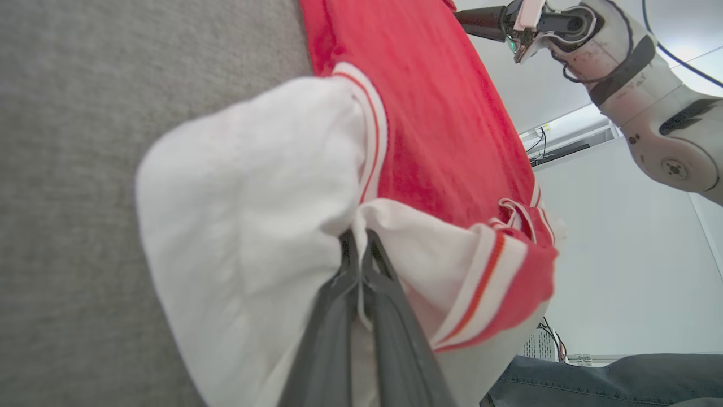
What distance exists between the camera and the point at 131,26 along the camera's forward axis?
67 mm

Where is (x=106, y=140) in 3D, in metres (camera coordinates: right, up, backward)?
(-0.056, 0.012, -0.061)

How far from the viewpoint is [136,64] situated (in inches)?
2.63

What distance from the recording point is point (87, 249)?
5.7 centimetres

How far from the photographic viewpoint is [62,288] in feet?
0.17

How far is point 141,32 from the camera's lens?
68mm

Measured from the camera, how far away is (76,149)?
0.185 ft

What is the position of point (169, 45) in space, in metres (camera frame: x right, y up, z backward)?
(-0.051, 0.040, -0.074)

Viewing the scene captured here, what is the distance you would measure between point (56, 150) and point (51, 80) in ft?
0.05

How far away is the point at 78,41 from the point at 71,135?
0.85 inches

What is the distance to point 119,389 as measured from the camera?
0.06m

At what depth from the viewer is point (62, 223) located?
2.13 inches

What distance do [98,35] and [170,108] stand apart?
0.068ft

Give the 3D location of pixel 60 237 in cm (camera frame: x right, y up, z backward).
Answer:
(-6.0, -0.9, -5.4)

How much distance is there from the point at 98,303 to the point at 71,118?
39mm

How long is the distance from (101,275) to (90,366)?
19 millimetres

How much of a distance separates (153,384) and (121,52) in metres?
0.08

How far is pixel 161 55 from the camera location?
0.235 feet
